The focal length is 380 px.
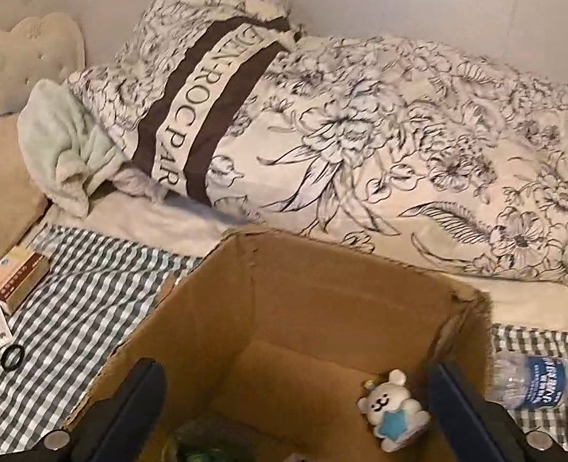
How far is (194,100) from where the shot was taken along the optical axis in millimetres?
498

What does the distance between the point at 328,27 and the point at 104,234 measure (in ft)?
3.064

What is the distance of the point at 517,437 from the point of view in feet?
0.217

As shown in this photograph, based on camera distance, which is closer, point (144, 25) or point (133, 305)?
point (133, 305)

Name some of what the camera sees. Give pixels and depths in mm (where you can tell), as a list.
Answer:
- water bottle (534,381)
- medicine box (13,278): 433 mm
- black ring (13,358)
- white bear figurine (394,412): 289 mm
- open cardboard box (287,296): 357 mm
- floral duvet (433,162): 481 mm

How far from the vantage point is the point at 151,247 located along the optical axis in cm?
53.2

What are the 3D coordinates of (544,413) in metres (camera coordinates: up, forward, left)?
(-0.202, 0.315, -0.298)

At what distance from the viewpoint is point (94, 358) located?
14.77 inches

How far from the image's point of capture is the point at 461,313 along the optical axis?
0.278m

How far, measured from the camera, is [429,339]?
1.017ft

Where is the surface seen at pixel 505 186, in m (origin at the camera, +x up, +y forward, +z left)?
(0.071, 0.479, -0.321)

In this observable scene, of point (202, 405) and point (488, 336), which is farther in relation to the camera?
point (202, 405)

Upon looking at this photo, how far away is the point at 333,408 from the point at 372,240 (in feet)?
0.776

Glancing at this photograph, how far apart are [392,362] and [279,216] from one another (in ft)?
0.818

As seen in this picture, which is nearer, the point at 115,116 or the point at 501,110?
the point at 115,116

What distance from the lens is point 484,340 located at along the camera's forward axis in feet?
0.762

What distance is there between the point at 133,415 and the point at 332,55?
775 millimetres

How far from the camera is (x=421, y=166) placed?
0.480 m
